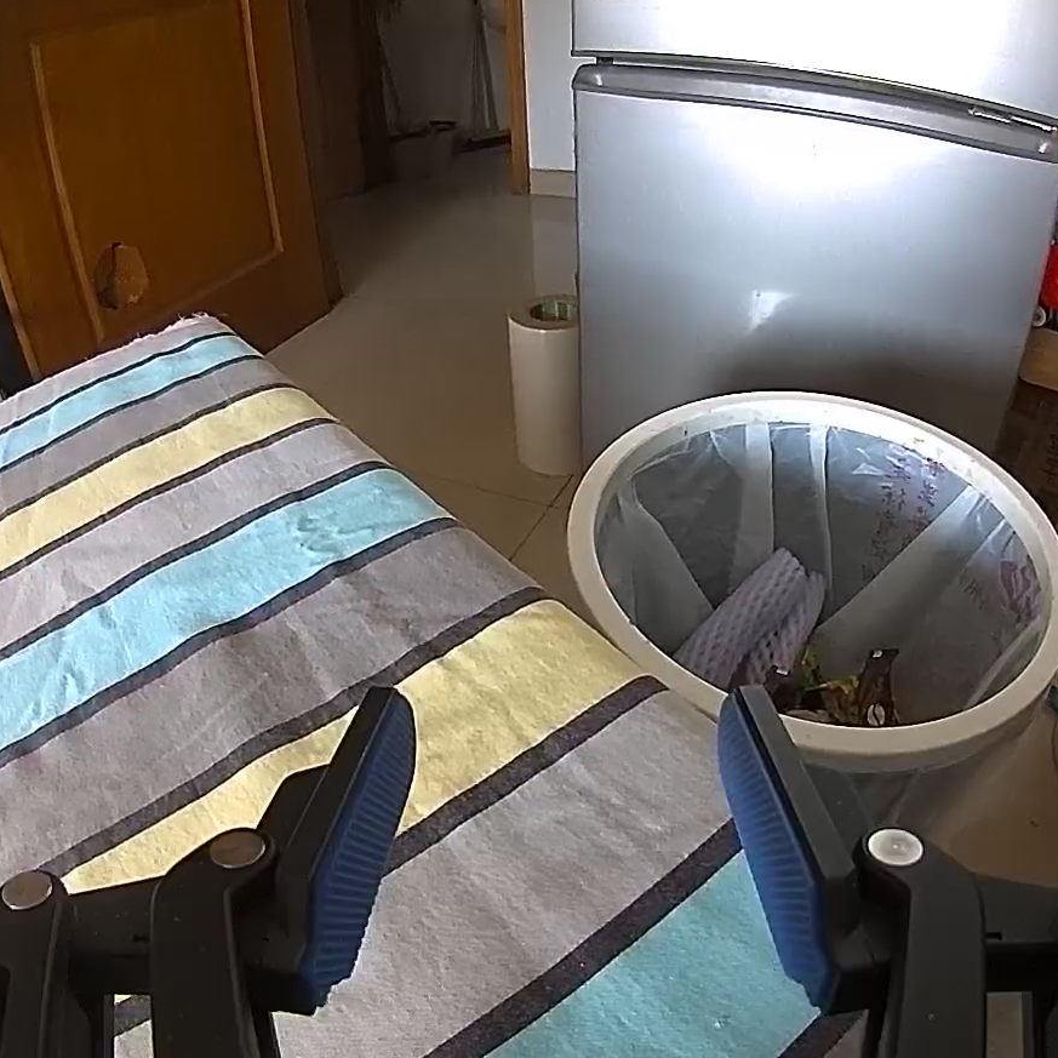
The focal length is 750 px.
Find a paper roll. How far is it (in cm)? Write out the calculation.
Location: (543, 390)
Edges: (542, 297), (546, 476)
Apparent size = √((546 − 542)² + (476 − 297)²) = 179 px
True size ≈ 27.4 cm
Depth = focal length × true size / apparent size = 750 × 27.4 / 179 = 114.8 cm
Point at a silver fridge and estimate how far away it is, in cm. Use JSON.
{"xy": [824, 148], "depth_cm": 58.7}
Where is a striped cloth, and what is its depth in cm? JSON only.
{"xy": [34, 608], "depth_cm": 23.6}
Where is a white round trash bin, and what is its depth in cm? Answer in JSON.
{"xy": [1048, 554], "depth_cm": 30.6}
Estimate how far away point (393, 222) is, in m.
2.32
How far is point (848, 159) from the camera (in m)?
0.58
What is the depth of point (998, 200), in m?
0.54
